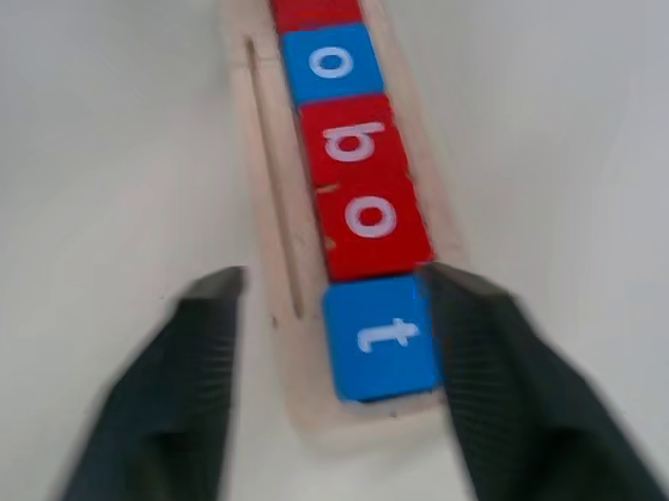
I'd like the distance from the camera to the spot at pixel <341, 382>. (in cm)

11.3 cm.

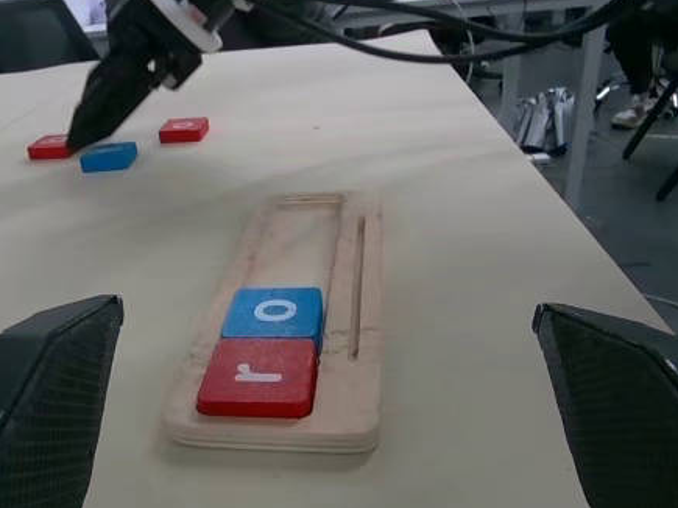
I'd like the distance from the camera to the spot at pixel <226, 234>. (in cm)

29.4 cm.

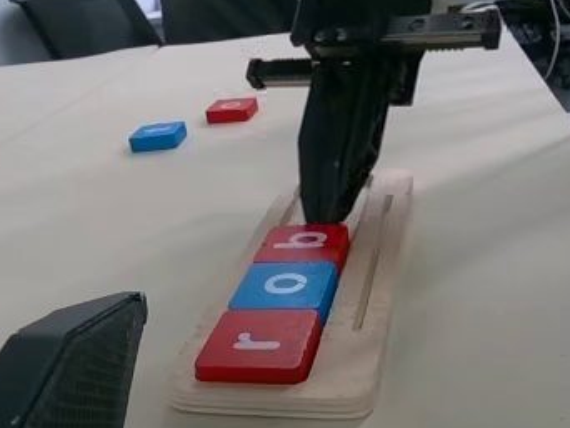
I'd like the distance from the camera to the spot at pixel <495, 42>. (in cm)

23.5 cm.

